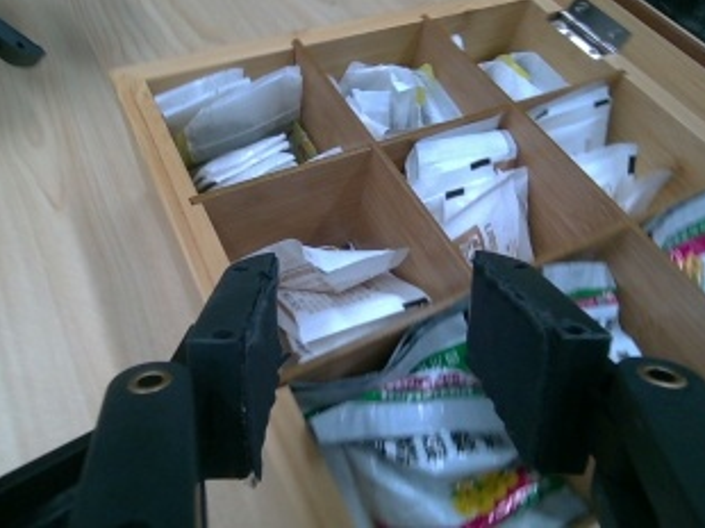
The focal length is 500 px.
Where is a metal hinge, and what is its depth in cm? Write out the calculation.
Position in the image: (594, 33)
Opposite edges: (576, 45), (601, 12)
Span in pixels = √((601 − 576)² + (45 − 12)²) = 41 px
Real span ≈ 2.1 cm
Depth = focal length × real span ÷ span in pixels = 500 × 2.1 ÷ 41 = 25.6 cm
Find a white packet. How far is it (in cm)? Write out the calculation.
Position in the image: (249, 114)
Opposite edges: (186, 147), (300, 90)
Span in pixels = √((300 − 186)² + (147 − 90)²) = 127 px
Real span ≈ 5.6 cm
Depth = focal length × real span ÷ span in pixels = 500 × 5.6 ÷ 127 = 22.0 cm
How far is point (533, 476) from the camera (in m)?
0.146
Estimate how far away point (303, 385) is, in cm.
13.9
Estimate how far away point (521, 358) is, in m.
0.078
